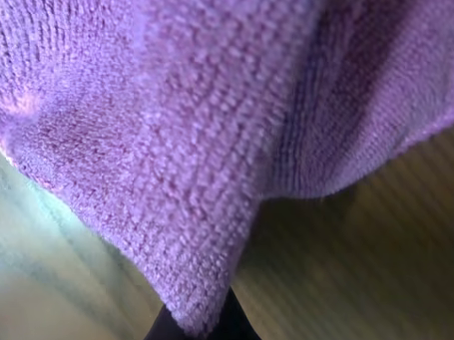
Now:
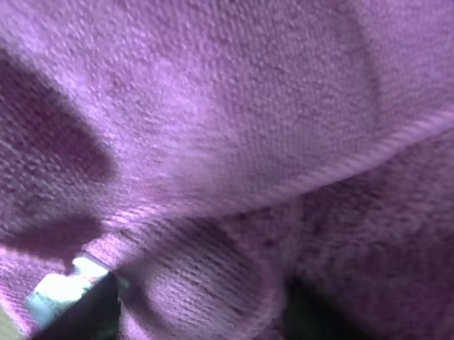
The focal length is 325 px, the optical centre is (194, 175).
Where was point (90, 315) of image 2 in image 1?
on the gripper
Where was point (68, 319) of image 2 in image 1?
on the gripper
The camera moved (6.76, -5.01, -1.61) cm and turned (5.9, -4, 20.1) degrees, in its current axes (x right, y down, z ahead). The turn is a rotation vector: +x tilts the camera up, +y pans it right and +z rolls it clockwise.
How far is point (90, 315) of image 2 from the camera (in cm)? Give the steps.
In image 1: it moves with the camera, so can't triangulate
Estimated depth ≈ 7.2 cm
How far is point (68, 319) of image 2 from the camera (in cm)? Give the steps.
In image 1: it moves with the camera, so can't triangulate
Estimated depth ≈ 6.8 cm
